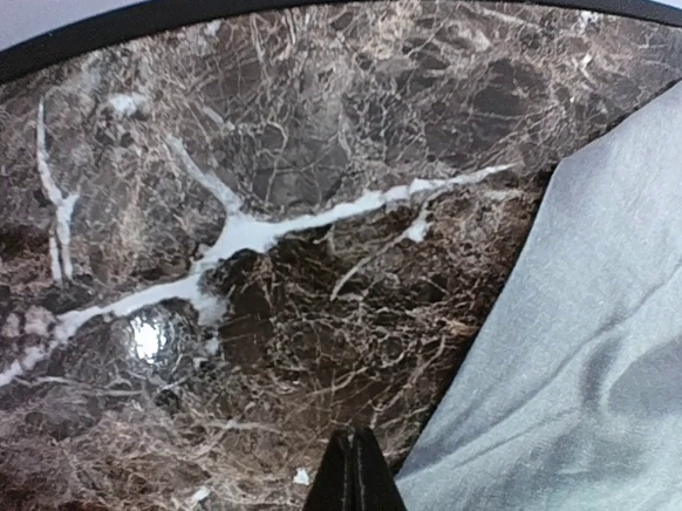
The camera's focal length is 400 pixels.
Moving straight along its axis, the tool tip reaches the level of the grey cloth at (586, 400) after 4 centimeters.
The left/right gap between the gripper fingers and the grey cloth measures 10 centimeters to the right.
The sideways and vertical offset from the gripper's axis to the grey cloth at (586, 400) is 10 centimeters to the right and 3 centimeters down.
